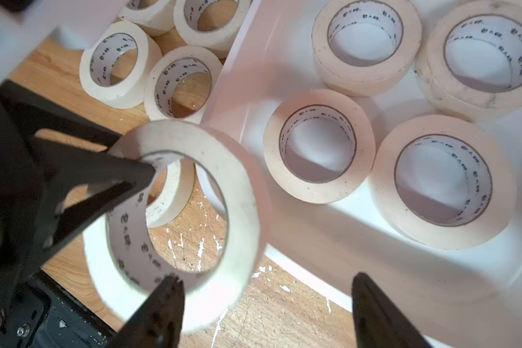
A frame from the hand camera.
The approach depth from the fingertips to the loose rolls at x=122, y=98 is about 23.6 centimeters.
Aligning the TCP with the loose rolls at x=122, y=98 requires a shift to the left.
